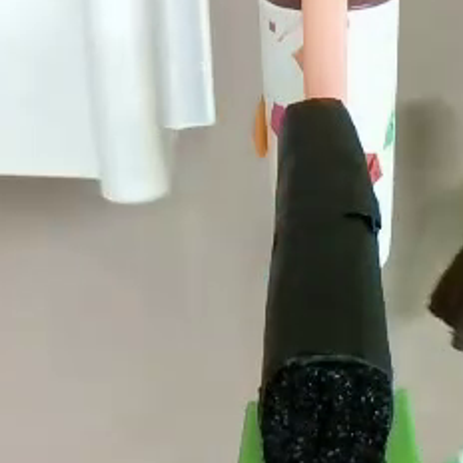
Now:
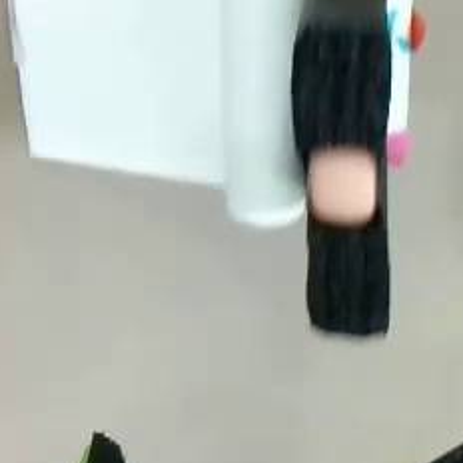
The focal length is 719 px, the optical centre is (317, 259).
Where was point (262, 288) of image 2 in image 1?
[167, 309]
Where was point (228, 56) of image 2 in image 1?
[89, 52]
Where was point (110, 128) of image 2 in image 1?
[7, 137]
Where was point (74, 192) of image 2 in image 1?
out of view
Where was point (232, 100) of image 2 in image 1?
[95, 90]
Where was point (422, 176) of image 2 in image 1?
hidden
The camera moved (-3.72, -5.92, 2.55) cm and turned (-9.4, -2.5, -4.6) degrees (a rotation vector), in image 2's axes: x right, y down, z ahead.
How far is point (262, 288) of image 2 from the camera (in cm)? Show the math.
In image 1: (167, 309)
Lens distortion: small
With the camera's turn undone = (167, 309) rotated by (9.4, 2.5, 4.6) degrees = (200, 180)
Disparity in y = 180 − 288 = -108 px
Pixels from centre = 180 − 259 = -79 px
Depth = (focal length × move down − pixels from centre × move ahead) ÷ disparity = (719 × (-5.92) − (-79) × 2.55) ÷ (-108) = (-4256.48 − (-201.45)) ÷ (-108) = -4055.03 ÷ (-108) = 37.5 cm
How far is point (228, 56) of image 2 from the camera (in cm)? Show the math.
In image 1: (89, 52)
Lens distortion: too large to triangulate
Estimated depth ≈ 20.4 cm
